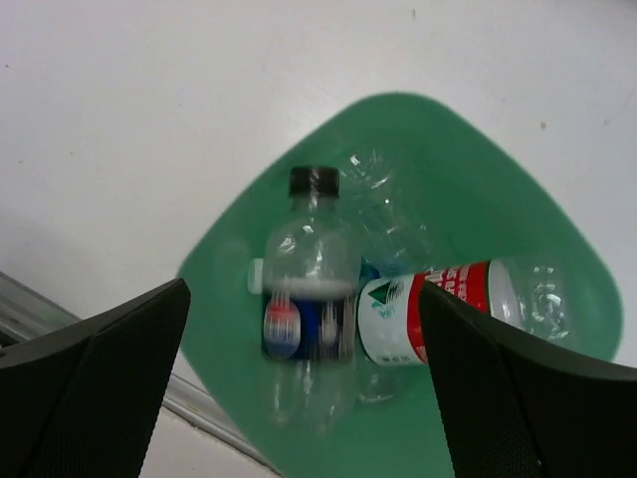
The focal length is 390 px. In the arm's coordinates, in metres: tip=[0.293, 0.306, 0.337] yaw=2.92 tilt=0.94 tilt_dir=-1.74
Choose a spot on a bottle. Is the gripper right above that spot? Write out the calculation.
Bottle: pixel (311, 259)
Where the gripper would land: (315, 280)
Offset right in the image ≈ -0.003 m
Offset up in the image ≈ 0.012 m
Image right, in the arm's axes = (cos(yaw), sin(yaw)) = (cos(2.92), sin(2.92)) = (-0.976, 0.220)
Image up, in the arm's axes = (-sin(yaw), cos(yaw)) = (-0.220, -0.976)
Move = offset right × image right + offset up × image up = -0.003 × (-0.976, 0.220) + 0.012 × (-0.220, -0.976) = (0.000, -0.012) m
Goal = tip + move = (0.293, 0.306) + (0.000, -0.012) = (0.293, 0.294) m
Distance to move = √(0.000² + (-0.012)²) = 0.012 m
Lined up (within 0.02 m)? 0.012 < 0.02, so yes
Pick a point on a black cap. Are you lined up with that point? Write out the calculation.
Black cap: pixel (302, 174)
Where the gripper would land: (315, 280)
Offset right in the image ≈ -0.008 m
Offset up in the image ≈ 0.060 m
Image right, in the arm's axes = (cos(yaw), sin(yaw)) = (cos(2.92), sin(2.92)) = (-0.976, 0.220)
Image up, in the arm's axes = (-sin(yaw), cos(yaw)) = (-0.220, -0.976)
Move = offset right × image right + offset up × image up = -0.008 × (-0.976, 0.220) + 0.060 × (-0.220, -0.976) = (-0.005, -0.060) m
Goal = tip + move = (0.293, 0.306) + (-0.005, -0.060) = (0.288, 0.246) m
Distance to move = √((-0.005)² + (-0.060)²) = 0.060 m
Lined up (within 0.02 m)? 0.060 ≥ 0.02, so no
